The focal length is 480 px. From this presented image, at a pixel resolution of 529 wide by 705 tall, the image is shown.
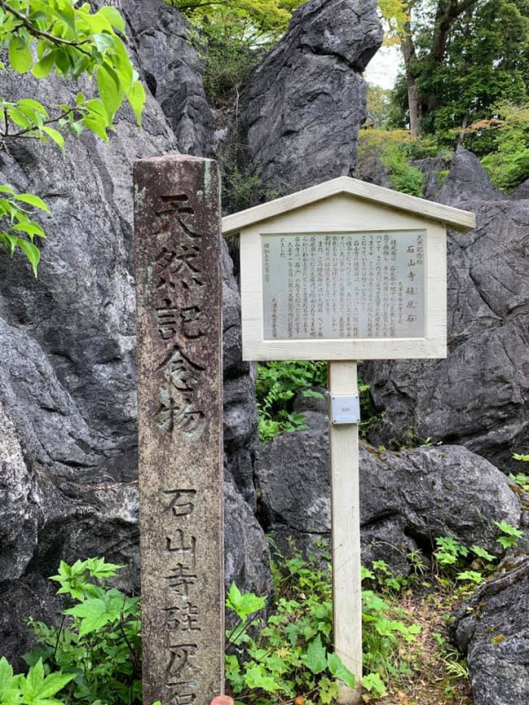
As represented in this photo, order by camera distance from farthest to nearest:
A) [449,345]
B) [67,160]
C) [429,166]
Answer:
1. [429,166]
2. [449,345]
3. [67,160]

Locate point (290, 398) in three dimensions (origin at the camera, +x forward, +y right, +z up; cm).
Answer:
(845, 46, -82)

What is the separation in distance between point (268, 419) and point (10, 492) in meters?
5.49

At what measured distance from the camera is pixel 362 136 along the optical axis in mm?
11883

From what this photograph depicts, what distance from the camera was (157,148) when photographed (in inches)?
215

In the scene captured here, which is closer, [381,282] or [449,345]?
[381,282]

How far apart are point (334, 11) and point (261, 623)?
11.0 m

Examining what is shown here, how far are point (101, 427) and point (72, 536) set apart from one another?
864 mm

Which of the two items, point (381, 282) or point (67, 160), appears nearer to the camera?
point (381, 282)

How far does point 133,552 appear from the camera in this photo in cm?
361

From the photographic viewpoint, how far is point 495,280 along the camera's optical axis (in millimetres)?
7859

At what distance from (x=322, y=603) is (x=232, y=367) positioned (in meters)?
2.50

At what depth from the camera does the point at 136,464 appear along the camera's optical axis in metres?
3.93

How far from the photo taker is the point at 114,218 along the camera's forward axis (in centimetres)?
437

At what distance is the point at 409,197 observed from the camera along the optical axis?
10.6ft

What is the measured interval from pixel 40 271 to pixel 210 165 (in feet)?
6.55

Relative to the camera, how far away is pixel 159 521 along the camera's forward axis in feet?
8.38

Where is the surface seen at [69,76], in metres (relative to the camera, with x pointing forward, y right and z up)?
(4.58, -1.86, 2.64)

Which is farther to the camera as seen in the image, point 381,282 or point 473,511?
point 473,511

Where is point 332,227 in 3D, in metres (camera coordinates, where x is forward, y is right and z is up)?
(3.30, 0.47, 0.86)

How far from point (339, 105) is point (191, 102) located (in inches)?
118

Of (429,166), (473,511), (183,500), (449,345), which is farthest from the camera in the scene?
(429,166)

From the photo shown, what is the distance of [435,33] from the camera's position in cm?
1572
